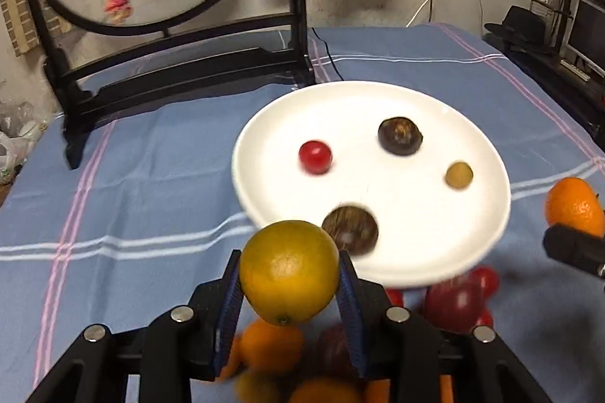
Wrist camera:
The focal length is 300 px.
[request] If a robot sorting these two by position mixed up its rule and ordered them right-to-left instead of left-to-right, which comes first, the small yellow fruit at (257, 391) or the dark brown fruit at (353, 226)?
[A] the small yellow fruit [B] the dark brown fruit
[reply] [B]
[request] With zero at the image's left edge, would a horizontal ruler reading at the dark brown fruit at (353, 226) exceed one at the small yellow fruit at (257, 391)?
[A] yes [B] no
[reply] [A]
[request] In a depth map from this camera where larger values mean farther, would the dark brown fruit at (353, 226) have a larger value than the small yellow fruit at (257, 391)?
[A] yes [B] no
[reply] [A]
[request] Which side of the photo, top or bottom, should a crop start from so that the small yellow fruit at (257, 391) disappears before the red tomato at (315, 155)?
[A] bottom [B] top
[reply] [A]
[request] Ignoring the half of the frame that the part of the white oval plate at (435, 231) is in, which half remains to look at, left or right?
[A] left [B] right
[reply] [A]
